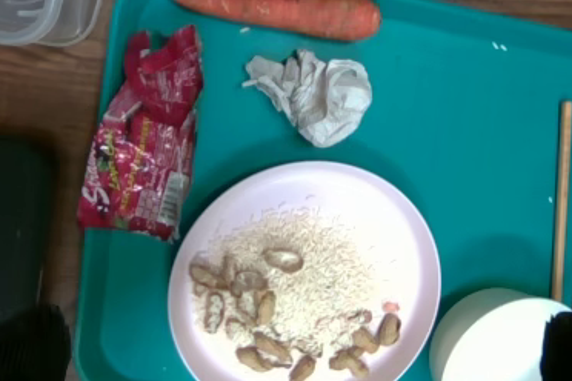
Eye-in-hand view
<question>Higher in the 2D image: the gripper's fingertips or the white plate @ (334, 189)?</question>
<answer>The white plate @ (334, 189)</answer>
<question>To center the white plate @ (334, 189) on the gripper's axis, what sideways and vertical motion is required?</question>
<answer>Right 19 mm and down 99 mm</answer>
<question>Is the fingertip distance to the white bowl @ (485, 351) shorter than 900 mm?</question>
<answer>Yes</answer>
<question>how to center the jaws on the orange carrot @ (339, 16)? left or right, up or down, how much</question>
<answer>Right 20 mm and up 14 mm</answer>
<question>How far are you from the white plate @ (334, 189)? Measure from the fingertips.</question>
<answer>Approx. 245 mm</answer>
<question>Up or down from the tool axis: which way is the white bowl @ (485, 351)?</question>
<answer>Down</answer>
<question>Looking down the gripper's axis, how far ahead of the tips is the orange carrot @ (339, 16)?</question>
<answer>Approx. 241 mm</answer>
